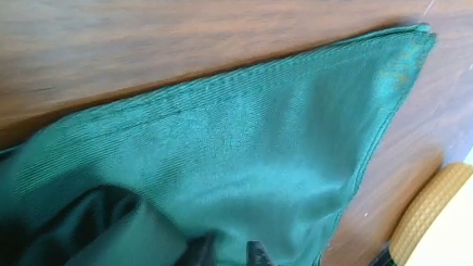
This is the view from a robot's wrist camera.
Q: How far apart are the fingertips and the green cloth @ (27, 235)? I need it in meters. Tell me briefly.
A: 0.072 m from the fingertips.
